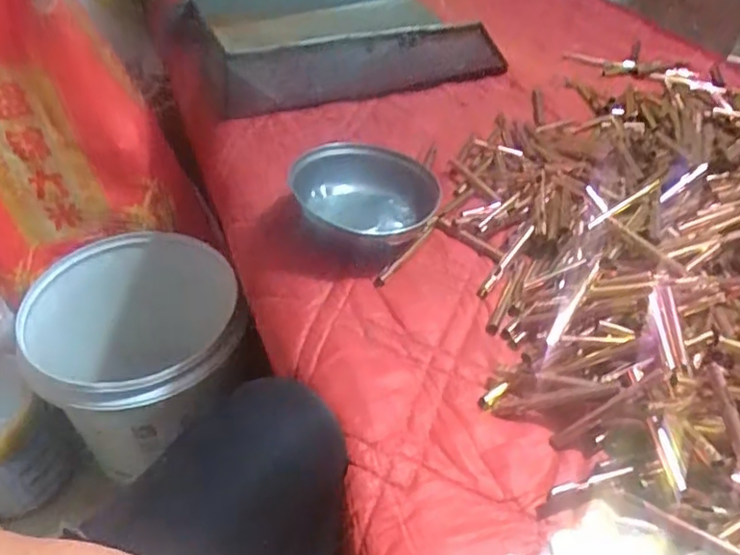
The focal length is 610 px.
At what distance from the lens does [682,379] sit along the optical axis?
0.41 metres

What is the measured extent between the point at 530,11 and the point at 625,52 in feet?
0.51

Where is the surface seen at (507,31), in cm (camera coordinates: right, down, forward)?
(19.1, -34.1, 84.8)

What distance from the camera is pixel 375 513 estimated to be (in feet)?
1.30

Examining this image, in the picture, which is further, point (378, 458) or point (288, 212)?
point (288, 212)

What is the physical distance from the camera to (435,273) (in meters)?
0.55

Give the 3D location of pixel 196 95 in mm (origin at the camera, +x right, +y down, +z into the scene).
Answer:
(-265, -279, 937)

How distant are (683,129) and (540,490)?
0.49 m

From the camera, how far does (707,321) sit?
0.47 m

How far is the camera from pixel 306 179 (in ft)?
1.96

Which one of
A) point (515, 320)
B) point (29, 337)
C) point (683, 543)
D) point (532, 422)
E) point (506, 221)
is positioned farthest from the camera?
point (29, 337)

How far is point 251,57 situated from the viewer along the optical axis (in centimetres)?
70.5

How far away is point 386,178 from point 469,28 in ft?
0.86

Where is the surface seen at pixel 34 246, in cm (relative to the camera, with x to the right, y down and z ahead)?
(-49.3, -4.6, 89.9)

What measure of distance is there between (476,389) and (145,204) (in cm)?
68.6

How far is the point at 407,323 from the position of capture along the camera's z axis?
514mm

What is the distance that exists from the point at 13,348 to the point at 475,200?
2.102 feet

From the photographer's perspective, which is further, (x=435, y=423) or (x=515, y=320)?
(x=515, y=320)

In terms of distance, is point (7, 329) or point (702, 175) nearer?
point (702, 175)

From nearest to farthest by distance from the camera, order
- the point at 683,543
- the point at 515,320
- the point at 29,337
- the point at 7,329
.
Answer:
the point at 683,543 < the point at 515,320 < the point at 7,329 < the point at 29,337

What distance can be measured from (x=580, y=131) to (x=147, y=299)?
69.0cm

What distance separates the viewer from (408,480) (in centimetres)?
41.2

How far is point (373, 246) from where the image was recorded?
551 millimetres
